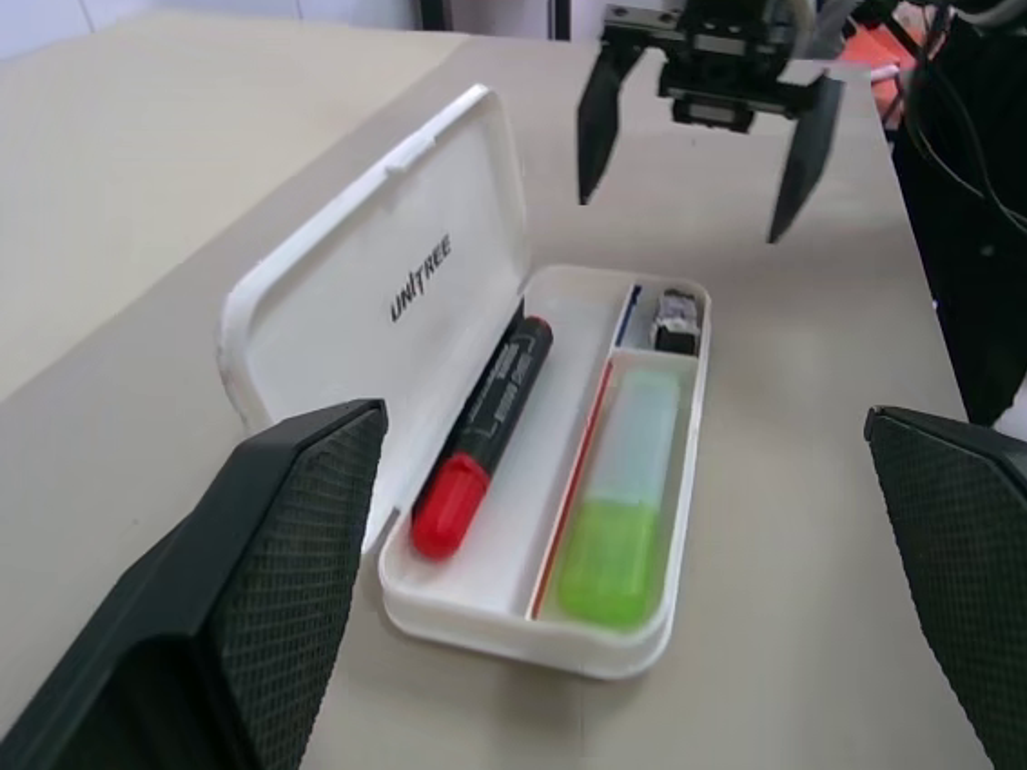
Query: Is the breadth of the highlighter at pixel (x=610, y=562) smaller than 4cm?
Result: yes
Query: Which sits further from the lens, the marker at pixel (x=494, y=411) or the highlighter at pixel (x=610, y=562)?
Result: the marker
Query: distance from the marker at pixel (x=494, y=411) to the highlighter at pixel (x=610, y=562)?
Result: 8cm
